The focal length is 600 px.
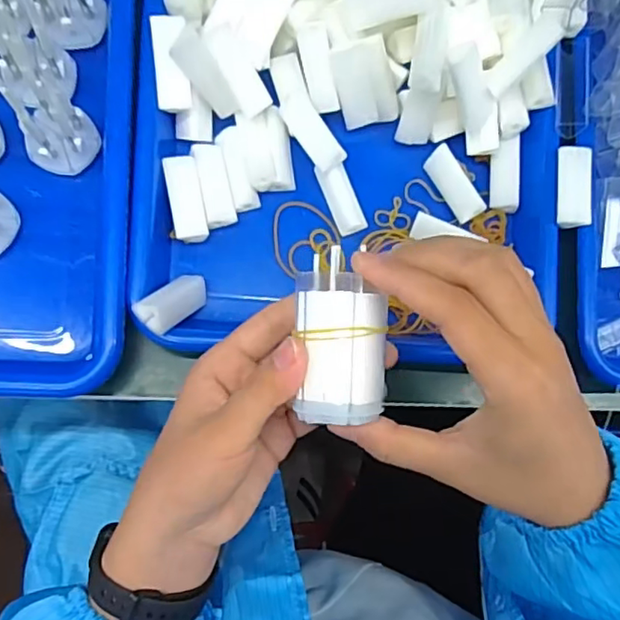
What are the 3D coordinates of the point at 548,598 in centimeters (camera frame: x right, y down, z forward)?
(11.3, 13.7, 26.0)

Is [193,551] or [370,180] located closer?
[193,551]

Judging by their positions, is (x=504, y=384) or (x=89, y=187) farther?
(x=89, y=187)

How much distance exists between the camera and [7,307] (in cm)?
34.6

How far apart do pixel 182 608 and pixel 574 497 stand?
0.192 m

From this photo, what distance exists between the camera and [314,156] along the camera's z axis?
365mm

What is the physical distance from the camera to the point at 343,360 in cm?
24.3

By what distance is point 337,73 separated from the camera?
364 mm

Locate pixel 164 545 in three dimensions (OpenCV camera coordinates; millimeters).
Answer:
(-66, 109, 262)

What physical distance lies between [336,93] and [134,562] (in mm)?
281

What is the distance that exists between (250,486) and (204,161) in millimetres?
189

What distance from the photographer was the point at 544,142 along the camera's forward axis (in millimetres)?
376

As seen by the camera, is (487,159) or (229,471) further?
(487,159)

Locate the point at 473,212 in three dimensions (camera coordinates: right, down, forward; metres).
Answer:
(0.101, -0.057, 0.374)

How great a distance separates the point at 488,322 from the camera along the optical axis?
0.724ft

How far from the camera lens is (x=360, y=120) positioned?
37.9 cm

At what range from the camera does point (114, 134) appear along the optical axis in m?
0.346

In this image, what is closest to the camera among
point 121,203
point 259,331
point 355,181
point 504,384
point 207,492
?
point 504,384

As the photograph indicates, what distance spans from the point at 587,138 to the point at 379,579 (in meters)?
0.315

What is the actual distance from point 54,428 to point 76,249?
23.3 centimetres

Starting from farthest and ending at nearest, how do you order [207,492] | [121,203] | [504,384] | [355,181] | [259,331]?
[355,181], [121,203], [259,331], [207,492], [504,384]

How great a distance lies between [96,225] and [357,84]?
0.173m

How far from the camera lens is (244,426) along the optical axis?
25.1 cm
